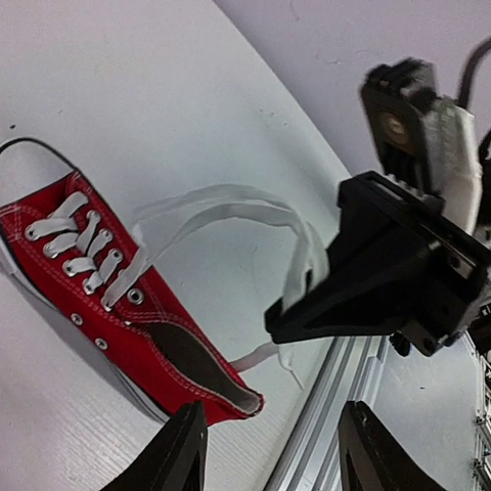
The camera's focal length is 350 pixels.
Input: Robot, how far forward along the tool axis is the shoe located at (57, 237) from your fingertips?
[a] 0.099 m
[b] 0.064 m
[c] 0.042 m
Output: a
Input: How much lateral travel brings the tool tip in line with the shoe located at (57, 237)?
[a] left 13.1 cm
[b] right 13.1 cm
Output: a
